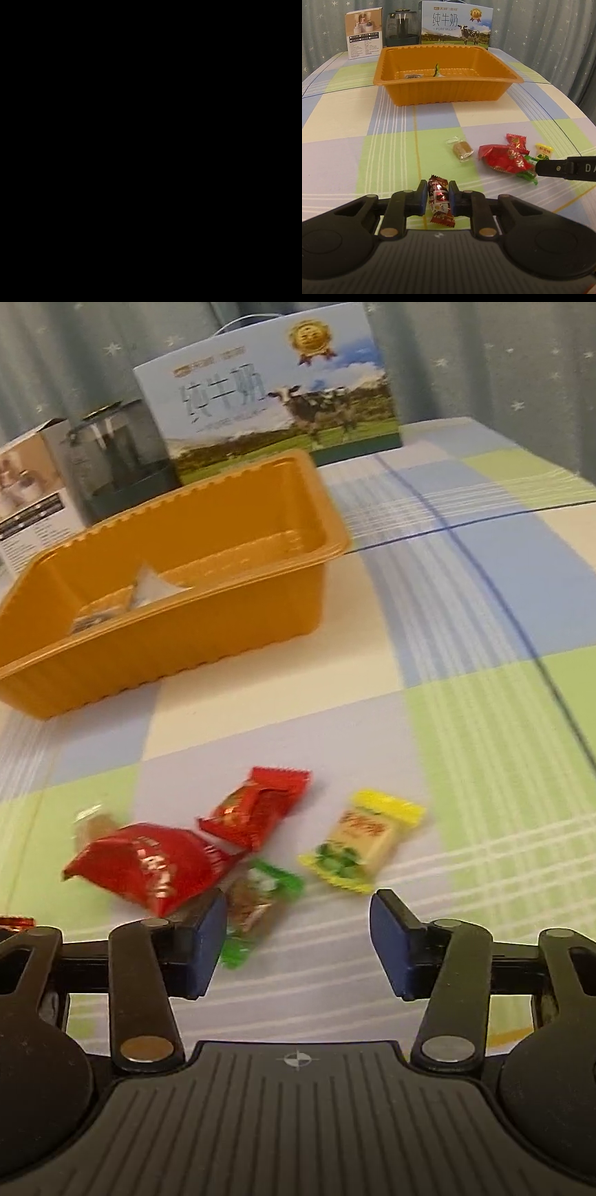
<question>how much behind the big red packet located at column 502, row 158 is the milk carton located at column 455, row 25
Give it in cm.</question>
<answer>31.5 cm</answer>
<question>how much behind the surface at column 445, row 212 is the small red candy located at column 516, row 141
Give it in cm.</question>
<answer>9.9 cm</answer>
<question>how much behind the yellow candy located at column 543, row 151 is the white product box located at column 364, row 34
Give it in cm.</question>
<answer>21.0 cm</answer>
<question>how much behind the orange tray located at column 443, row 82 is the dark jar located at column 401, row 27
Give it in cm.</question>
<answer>20.1 cm</answer>
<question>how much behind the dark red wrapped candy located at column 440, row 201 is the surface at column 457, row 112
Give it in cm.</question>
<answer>16.1 cm</answer>
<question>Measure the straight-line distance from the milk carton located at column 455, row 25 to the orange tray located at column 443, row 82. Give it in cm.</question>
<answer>42.3 cm</answer>
